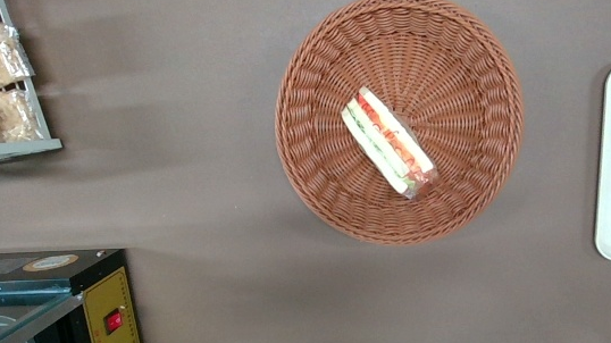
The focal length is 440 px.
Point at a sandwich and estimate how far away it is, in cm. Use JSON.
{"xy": [386, 142], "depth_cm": 48.8}
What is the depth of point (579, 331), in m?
0.64
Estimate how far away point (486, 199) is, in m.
0.54
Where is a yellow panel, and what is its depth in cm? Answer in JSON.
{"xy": [106, 326], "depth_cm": 57.5}
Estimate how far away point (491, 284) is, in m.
0.63
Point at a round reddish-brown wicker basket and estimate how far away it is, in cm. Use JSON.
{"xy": [328, 76], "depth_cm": 55.0}
